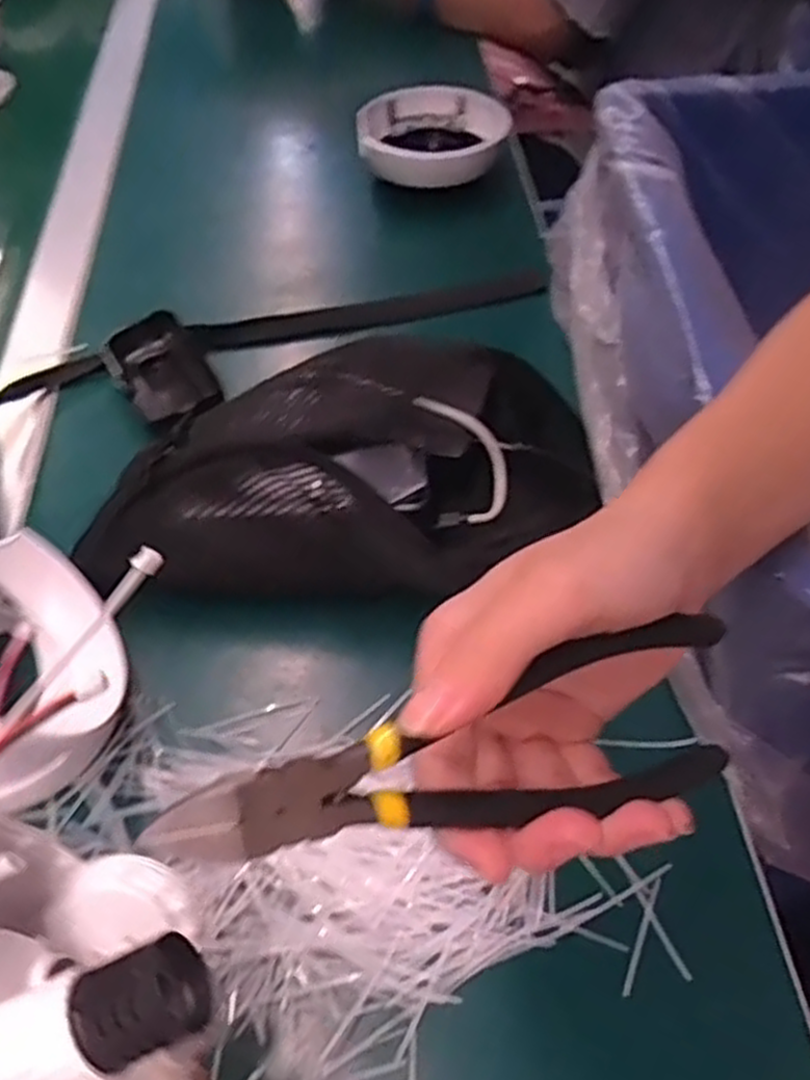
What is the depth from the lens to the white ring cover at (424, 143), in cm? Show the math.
Edge pixels: (356, 133), (511, 133)
Actual span across the line of sight ~ 12.3 cm
Span in the image = 511 - 356 = 155 px
Focal length ~ 820 px
Depth = focal length * actual span / span in the image = 820 * 12.3 / 155 = 65.1 cm
